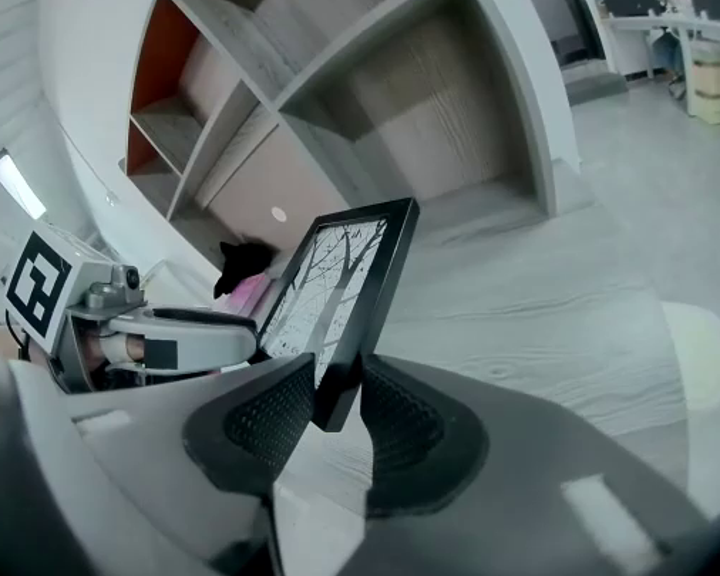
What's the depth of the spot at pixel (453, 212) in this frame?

31.6 cm

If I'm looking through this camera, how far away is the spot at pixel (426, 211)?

35.8 cm

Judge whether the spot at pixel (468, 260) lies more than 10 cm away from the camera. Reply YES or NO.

YES

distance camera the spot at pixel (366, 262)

12.8 cm

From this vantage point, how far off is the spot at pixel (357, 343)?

11.4 cm

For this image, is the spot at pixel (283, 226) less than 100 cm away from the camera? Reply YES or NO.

YES

